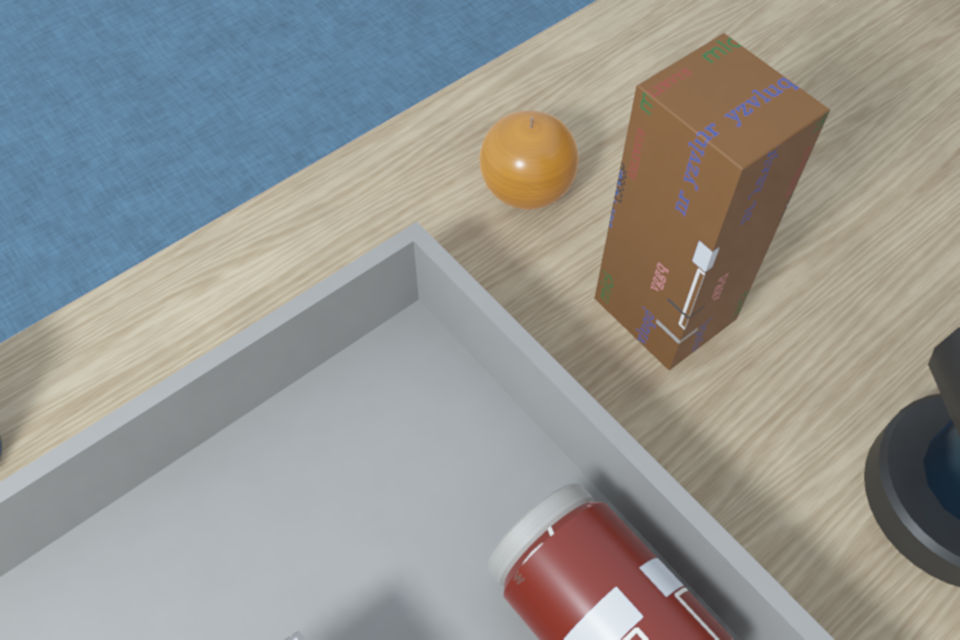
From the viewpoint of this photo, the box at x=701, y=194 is 51.9 centimetres away.
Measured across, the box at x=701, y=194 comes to 11.0 centimetres.
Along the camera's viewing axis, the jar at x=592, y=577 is 49.6 centimetres out.
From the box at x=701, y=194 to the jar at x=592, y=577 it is 22.0 centimetres.
